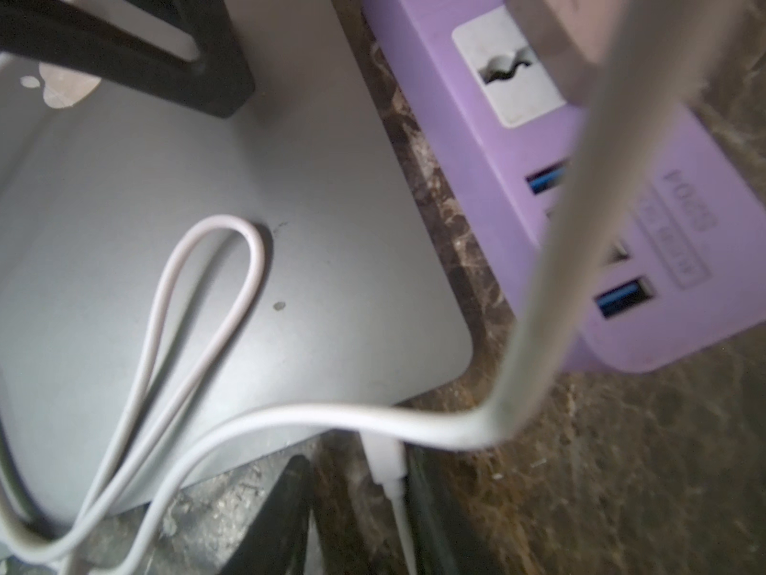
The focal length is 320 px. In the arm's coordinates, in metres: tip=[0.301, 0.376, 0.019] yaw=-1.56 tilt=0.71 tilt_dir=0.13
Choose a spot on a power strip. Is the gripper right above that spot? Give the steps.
Power strip: pixel (705, 270)
Where the gripper would land: (361, 463)
Error right in the image ≈ 0.080 m
Error up in the image ≈ 0.048 m
Image right, in the arm's axes = (cos(yaw), sin(yaw)) = (cos(-1.56), sin(-1.56)) = (0.011, -1.000)
Image up, in the arm's axes = (-sin(yaw), cos(yaw)) = (1.000, 0.011)
Move = error right × image right + error up × image up = 0.080 × (0.011, -1.000) + 0.048 × (1.000, 0.011) = (0.049, -0.079) m
Target = tip + move = (0.301, 0.376) + (0.049, -0.079) = (0.350, 0.297) m
Length of the move = √(0.049² + (-0.079)²) = 0.093 m
Lined up (within 0.02 m)? 0.093 ≥ 0.02, so no
